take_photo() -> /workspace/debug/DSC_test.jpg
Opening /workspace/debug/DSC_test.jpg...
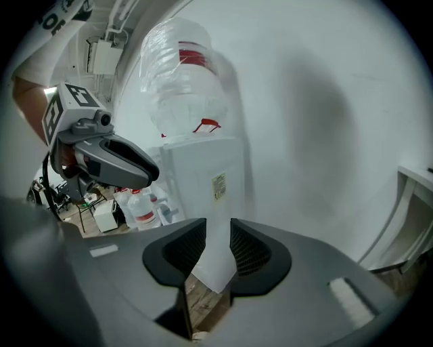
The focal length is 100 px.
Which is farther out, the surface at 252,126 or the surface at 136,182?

The surface at 252,126

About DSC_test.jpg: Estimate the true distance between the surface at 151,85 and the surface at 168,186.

About 31.7 centimetres

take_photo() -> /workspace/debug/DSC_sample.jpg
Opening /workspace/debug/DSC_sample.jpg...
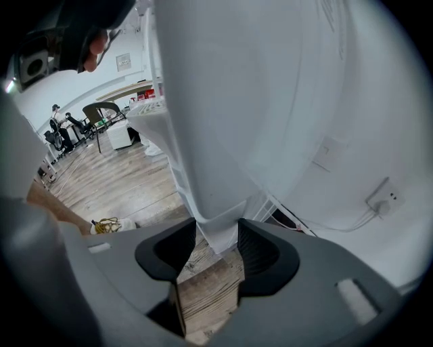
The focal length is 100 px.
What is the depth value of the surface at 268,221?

About 39.9 centimetres

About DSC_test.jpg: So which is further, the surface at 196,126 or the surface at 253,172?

The surface at 253,172

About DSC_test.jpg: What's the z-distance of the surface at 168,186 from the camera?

About 19.3 centimetres

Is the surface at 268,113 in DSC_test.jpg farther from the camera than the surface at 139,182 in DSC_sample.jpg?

No

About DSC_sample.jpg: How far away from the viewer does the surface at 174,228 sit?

About 6.7 centimetres

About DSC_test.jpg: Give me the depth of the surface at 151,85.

About 23.1 centimetres

